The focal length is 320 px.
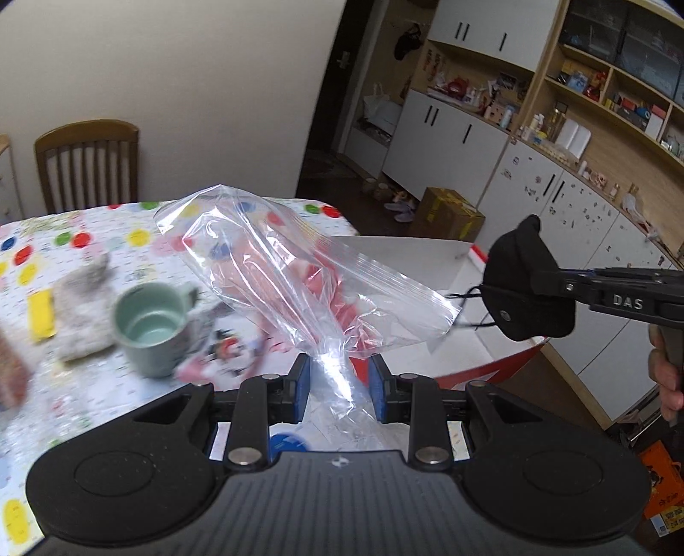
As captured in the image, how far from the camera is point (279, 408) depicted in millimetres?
94

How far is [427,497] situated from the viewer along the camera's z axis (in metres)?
0.045

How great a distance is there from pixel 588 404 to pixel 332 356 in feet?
6.530

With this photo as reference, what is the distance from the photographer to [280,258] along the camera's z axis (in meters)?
0.174

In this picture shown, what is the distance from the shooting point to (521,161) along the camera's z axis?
60.56 inches

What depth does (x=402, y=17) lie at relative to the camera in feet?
6.937

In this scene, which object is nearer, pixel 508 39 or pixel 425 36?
pixel 508 39

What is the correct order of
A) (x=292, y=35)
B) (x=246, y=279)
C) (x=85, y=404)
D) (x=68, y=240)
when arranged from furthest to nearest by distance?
(x=292, y=35)
(x=68, y=240)
(x=85, y=404)
(x=246, y=279)

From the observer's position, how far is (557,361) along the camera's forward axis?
153.5 centimetres

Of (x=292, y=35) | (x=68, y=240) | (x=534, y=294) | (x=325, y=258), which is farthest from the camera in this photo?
(x=292, y=35)

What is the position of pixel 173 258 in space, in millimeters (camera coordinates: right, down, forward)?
(-247, -40, 432)

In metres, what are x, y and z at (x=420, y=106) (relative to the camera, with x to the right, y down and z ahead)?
(0.601, -1.328, 2.071)

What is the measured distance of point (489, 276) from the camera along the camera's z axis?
0.253 m

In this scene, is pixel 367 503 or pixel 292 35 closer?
pixel 367 503

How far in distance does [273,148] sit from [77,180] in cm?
81.4

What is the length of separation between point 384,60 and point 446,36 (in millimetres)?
863

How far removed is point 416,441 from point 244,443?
0.038 metres

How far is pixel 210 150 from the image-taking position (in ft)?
3.584

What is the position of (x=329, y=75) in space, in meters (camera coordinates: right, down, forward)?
(-0.090, -1.896, 2.468)

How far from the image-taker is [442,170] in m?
2.044

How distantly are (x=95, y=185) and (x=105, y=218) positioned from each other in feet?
2.231

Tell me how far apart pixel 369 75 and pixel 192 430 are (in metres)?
3.106
